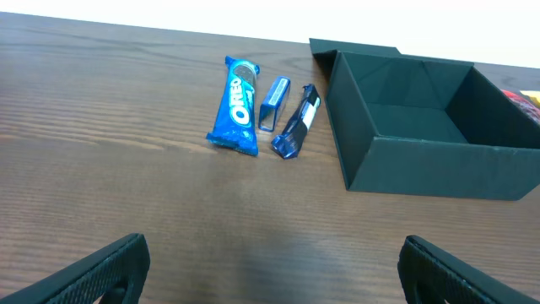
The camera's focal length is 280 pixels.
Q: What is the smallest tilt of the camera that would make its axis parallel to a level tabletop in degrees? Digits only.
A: 44
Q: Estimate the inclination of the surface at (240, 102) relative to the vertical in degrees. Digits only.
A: 81
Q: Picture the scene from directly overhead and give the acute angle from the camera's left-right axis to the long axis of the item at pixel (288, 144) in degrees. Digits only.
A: 67
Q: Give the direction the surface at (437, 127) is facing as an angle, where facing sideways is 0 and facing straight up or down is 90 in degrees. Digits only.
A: 90
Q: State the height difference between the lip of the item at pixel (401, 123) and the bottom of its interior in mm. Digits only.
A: 80
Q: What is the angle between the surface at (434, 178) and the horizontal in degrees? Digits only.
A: 87
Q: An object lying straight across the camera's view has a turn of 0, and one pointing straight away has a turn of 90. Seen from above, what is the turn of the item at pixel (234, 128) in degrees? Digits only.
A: 89
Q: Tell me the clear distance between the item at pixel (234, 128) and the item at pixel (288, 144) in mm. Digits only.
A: 17
